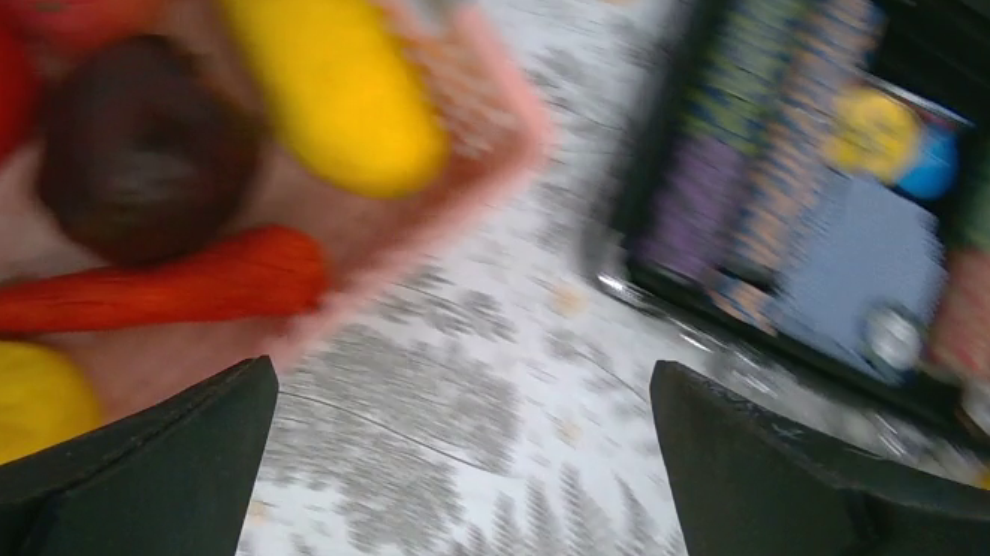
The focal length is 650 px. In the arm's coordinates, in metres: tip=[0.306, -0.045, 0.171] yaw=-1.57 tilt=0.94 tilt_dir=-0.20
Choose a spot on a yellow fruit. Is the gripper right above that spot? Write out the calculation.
Yellow fruit: at (337, 76)
Going straight down, the gripper lands at: (372, 347)
Gap right in the picture ≈ -0.022 m
Gap up in the picture ≈ 0.106 m
Picture right, in the arm's axes = (cos(yaw), sin(yaw)) = (cos(-1.57), sin(-1.57)) = (0.001, -1.000)
Picture up, in the arm's axes = (-sin(yaw), cos(yaw)) = (1.000, 0.001)
Move = gap right × picture right + gap up × picture up = -0.022 × (0.001, -1.000) + 0.106 × (1.000, 0.001) = (0.106, 0.022) m
Goal = tip + move = (0.306, -0.045) + (0.106, 0.022) = (0.412, -0.023) m
Distance to move = √(0.106² + 0.022²) = 0.108 m
Lined up (within 0.02 m)? 0.108 ≥ 0.02, so no
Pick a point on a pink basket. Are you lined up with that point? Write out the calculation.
Pink basket: at (142, 362)
Going straight down, the gripper lands at: (372, 347)
Gap right in the picture ≈ -0.100 m
Gap up in the picture ≈ -0.006 m
Picture right, in the arm's axes = (cos(yaw), sin(yaw)) = (cos(-1.57), sin(-1.57)) = (0.001, -1.000)
Picture up, in the arm's axes = (-sin(yaw), cos(yaw)) = (1.000, 0.001)
Move = gap right × picture right + gap up × picture up = -0.100 × (0.001, -1.000) + (-0.006) × (1.000, 0.001) = (-0.006, 0.100) m
Goal = tip + move = (0.306, -0.045) + (-0.006, 0.100) = (0.300, 0.055) m
Distance to move = √((-0.006)² + 0.100²) = 0.100 m
Lined up (within 0.02 m)? 0.100 ≥ 0.02, so no
